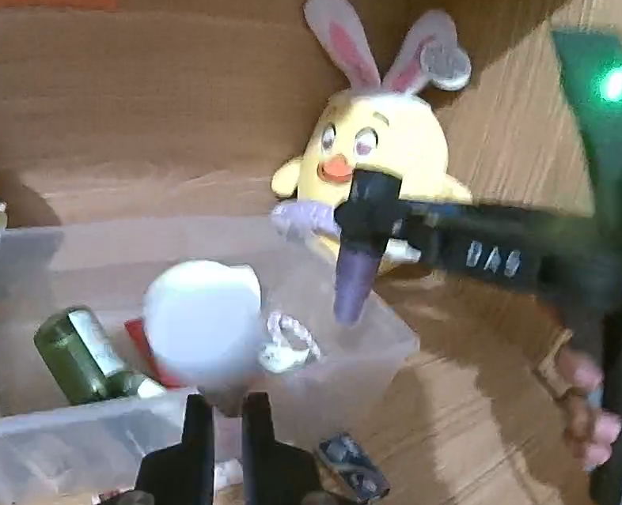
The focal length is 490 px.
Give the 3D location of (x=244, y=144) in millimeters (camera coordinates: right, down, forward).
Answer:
(-66, -112, 490)

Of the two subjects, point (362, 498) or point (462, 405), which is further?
point (462, 405)

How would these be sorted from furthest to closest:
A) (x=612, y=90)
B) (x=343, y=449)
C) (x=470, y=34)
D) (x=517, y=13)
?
1. (x=470, y=34)
2. (x=517, y=13)
3. (x=343, y=449)
4. (x=612, y=90)

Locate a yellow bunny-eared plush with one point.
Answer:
(365, 156)

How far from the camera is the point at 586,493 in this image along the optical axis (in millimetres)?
307

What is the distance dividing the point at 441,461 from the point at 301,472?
0.25 meters

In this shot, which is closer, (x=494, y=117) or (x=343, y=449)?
(x=343, y=449)

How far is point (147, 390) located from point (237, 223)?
0.495 ft

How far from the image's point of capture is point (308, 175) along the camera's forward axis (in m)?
0.47

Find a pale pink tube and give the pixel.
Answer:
(203,322)

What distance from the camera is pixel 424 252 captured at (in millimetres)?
183

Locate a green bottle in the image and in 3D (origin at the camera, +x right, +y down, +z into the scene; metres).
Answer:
(81,357), at (-0.122, 0.056, 0.236)

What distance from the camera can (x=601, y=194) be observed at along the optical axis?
15.5cm

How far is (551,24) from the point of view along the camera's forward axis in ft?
1.24

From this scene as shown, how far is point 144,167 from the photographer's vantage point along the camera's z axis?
0.43m

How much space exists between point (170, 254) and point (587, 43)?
300 millimetres

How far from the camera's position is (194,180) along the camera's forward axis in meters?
0.48

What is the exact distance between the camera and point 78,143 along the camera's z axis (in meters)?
0.38

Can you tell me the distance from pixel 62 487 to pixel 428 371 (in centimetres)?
29.2

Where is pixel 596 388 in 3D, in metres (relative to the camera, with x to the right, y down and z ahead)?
(0.131, 0.057, 0.185)
